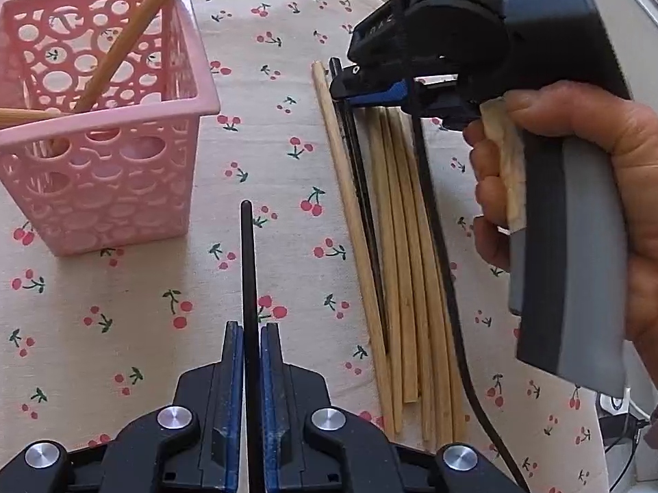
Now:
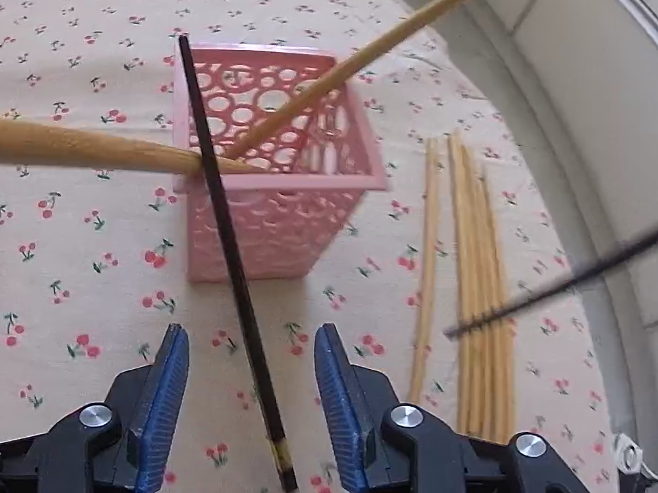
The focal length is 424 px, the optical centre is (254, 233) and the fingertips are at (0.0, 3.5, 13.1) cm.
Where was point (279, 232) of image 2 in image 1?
[121, 186]
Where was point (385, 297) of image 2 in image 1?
[285, 250]
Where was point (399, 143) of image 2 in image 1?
[300, 77]
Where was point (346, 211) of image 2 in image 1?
[189, 148]
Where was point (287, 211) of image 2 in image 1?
[111, 158]
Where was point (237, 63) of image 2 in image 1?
[61, 5]
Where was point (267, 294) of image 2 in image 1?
[146, 261]
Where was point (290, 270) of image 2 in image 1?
[162, 229]
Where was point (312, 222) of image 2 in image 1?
[153, 169]
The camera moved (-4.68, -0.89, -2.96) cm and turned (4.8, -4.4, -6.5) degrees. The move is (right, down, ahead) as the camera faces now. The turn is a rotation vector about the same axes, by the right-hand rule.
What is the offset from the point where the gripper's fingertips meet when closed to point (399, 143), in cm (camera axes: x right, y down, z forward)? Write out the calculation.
Match in image 1: (300, 77)
Lens distortion: too large to triangulate
Depth by eye ~ 29.9 cm
Right of the camera ~ 10.9 cm
Down from the camera ~ -6.8 cm
Offset = (right, down, depth) - fingertips = (10.9, -6.8, 29.9) - (0.0, 3.5, 13.1) = (10.9, -10.3, 16.8) cm
If I closed now, would that point be between the fingertips? no
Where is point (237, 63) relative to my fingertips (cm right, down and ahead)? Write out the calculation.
Match in image 1: (61, 5)
Lens distortion: too large to triangulate
Depth by eye ~ 17.5 cm
Right of the camera ~ -0.7 cm
Down from the camera ~ -7.5 cm
Offset = (right, down, depth) - fingertips = (-0.7, -7.5, 17.5) - (0.0, 3.5, 13.1) = (-0.7, -11.0, 4.4) cm
If I closed now, would that point be between the fingertips? no
